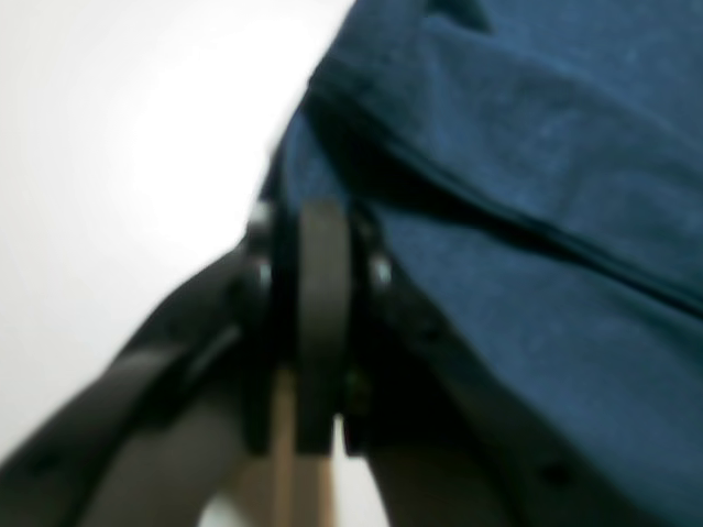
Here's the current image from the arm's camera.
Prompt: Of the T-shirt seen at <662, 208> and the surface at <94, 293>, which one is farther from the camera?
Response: T-shirt seen at <662, 208>

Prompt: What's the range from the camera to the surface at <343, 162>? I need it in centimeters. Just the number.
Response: 13.1

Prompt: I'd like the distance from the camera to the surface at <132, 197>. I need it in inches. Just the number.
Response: 4.5

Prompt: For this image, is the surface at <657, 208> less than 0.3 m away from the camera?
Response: Yes

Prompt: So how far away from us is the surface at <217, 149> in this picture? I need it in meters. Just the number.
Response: 0.123

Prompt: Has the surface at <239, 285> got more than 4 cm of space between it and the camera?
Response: Yes

